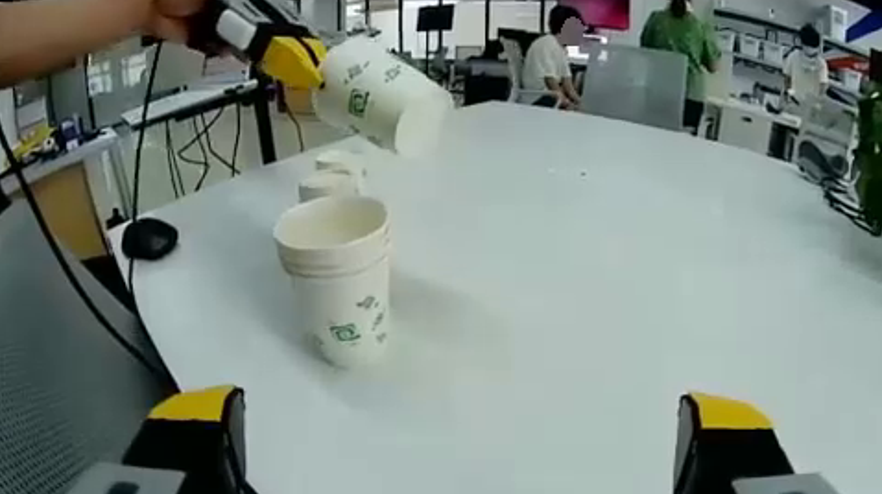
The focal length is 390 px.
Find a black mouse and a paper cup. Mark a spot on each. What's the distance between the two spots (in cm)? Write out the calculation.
Black mouse: pixel (150, 238), depth: about 37.4 cm
Paper cup: pixel (371, 94), depth: about 22.9 cm
Gap across the image: about 34.8 cm
Depth gap = 37.4 - 22.9 = 14.5 cm
Straight-line distance = sqrt(gap across the image^2 + depth gap^2) = sqrt(34.8^2 + 14.5^2) = 37.7 cm
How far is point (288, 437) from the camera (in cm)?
18.2
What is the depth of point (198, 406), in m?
0.076
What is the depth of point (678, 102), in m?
1.348
